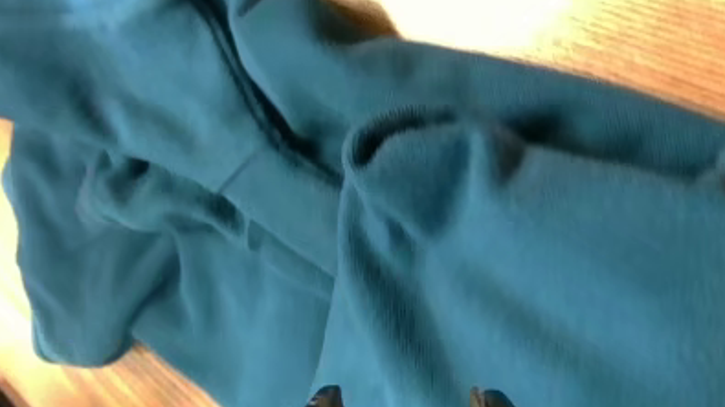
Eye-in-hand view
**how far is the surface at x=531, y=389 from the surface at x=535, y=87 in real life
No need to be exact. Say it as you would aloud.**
Three inches.

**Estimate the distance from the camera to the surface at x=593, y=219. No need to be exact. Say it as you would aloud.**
Six inches.

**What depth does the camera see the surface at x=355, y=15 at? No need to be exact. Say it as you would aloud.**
Eight inches.

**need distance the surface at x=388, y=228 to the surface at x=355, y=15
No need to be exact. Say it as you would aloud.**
Three inches.

